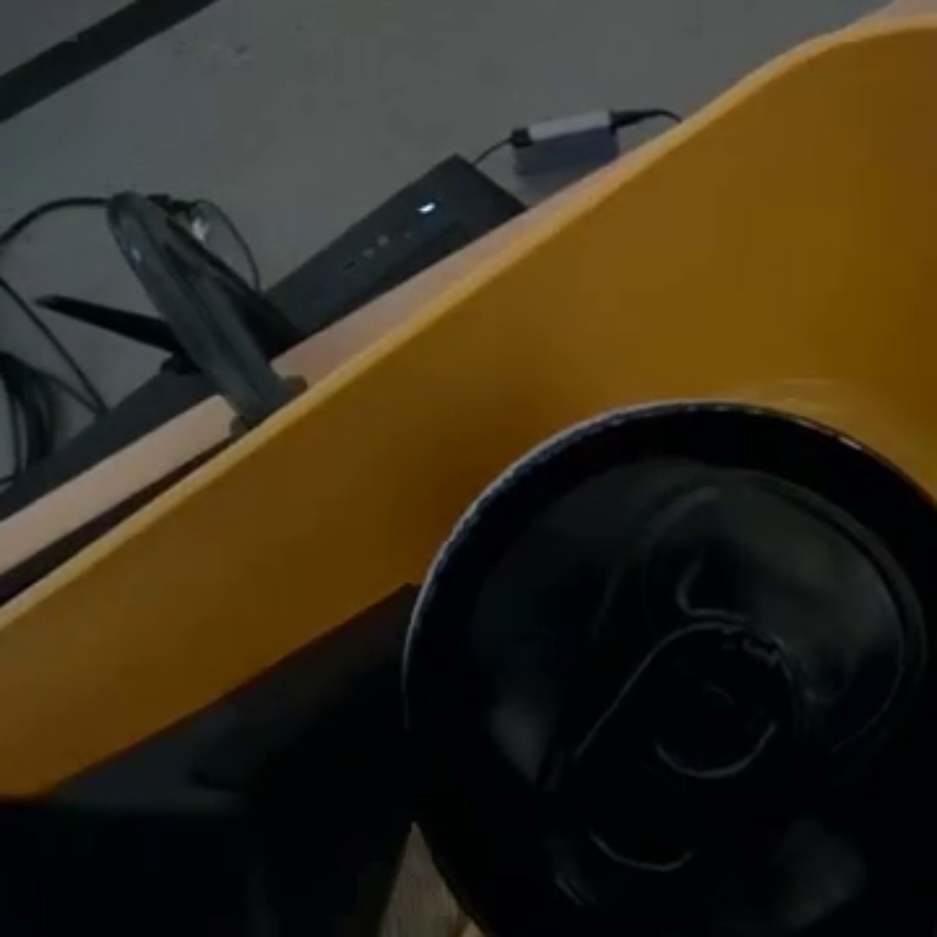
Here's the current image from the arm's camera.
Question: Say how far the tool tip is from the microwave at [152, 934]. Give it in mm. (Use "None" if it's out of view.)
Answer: None

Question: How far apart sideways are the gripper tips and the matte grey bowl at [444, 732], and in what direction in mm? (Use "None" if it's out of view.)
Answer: None

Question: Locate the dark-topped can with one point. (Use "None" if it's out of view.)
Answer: [706, 683]

